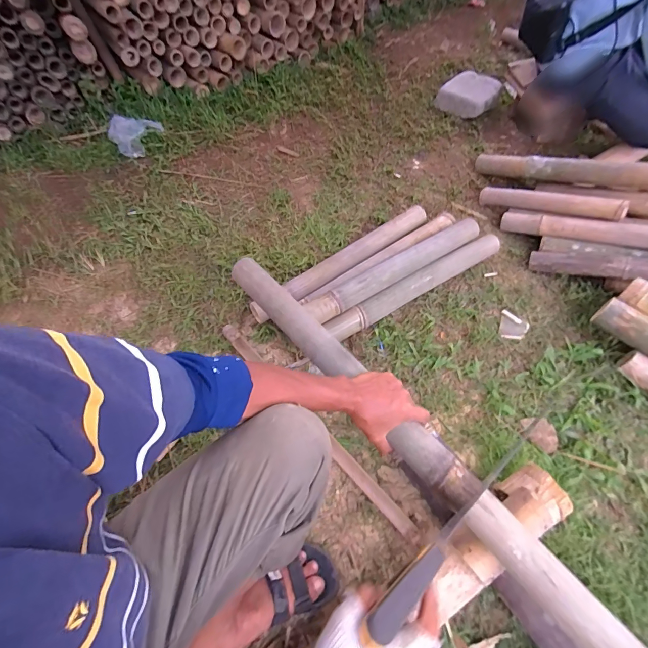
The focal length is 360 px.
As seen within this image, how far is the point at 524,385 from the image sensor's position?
2.819 ft

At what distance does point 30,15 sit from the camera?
1.238 meters

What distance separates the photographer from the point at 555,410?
815 mm

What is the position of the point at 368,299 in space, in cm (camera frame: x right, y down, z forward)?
(11.7, -6.4, 94.0)

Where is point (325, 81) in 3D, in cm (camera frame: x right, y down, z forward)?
(0.6, -113.9, 168.9)

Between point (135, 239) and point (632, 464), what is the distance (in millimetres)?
1434

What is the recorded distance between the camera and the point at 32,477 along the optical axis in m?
0.187

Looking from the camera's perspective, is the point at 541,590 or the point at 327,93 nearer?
the point at 541,590

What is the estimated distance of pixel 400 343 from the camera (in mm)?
927

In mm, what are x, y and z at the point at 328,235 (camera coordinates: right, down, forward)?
(15, -279, 1131)

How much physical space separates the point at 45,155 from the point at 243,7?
1.045 m

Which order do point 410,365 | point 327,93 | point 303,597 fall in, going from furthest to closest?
point 327,93
point 410,365
point 303,597

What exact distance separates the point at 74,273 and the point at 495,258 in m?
1.266

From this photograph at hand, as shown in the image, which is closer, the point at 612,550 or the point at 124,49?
the point at 612,550

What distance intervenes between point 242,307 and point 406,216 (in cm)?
56.8

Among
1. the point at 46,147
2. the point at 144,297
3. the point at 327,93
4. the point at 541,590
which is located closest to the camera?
the point at 541,590

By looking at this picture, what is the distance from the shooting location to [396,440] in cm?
57.2

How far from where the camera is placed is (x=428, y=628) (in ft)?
1.123

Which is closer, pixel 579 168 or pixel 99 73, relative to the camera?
pixel 579 168

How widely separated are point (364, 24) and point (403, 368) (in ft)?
6.513

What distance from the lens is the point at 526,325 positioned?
3.117 feet

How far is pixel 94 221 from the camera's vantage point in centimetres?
119.6

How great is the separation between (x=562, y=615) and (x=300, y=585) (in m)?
0.399
